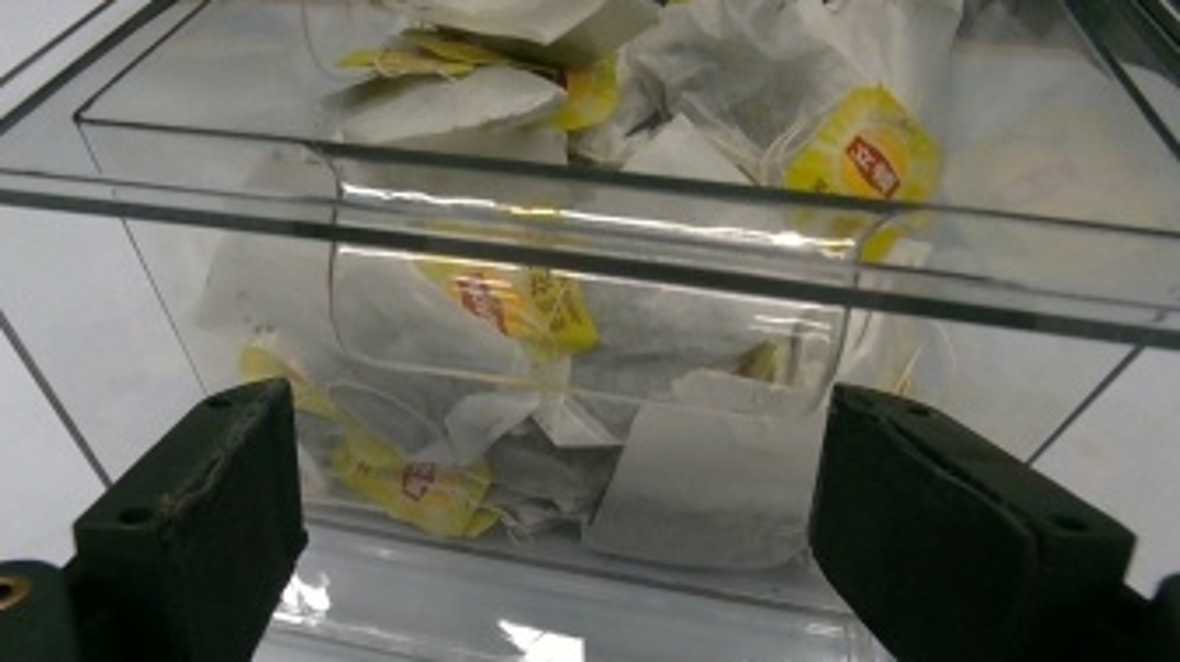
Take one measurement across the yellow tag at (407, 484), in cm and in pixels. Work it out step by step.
Real span ≈ 3.2 cm
Endpoints: (335, 467), (481, 503)
Span in the image = √((481 - 335)² + (503 - 467)²) = 150 px
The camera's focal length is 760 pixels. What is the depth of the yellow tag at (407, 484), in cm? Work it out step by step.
Depth = focal length × real span / span in the image = 760 × 3.2 / 150 = 16.2 cm
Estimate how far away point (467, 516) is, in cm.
16.1
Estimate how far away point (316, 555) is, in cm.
17.5
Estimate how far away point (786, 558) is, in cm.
14.7
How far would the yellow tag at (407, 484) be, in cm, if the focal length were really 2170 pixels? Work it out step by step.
Depth = focal length × real span / span in the image = 2170 × 3.2 / 150 = 46.3 cm
